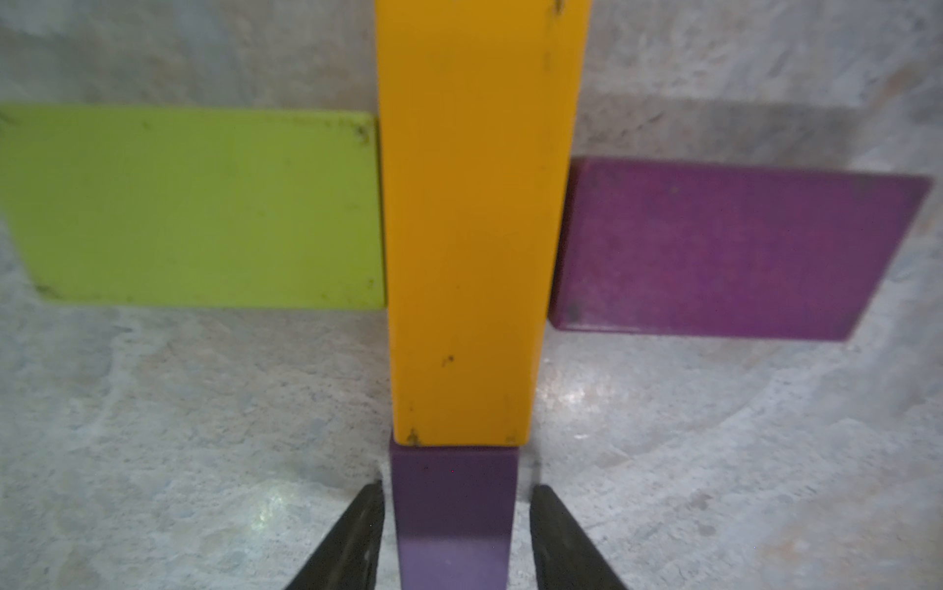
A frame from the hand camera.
For alignment with the lime-green block @ (198, 208), the direction of travel is left.
Lining the jaws up with the long amber-yellow block @ (474, 229) requires a translation of 0.1 in to the right and 2.9 in up.
In image space, the end effector points at the lime-green block @ (198, 208) after moving up.
The distance from the fingertips to the short purple block @ (454, 512) is 0.8 in.
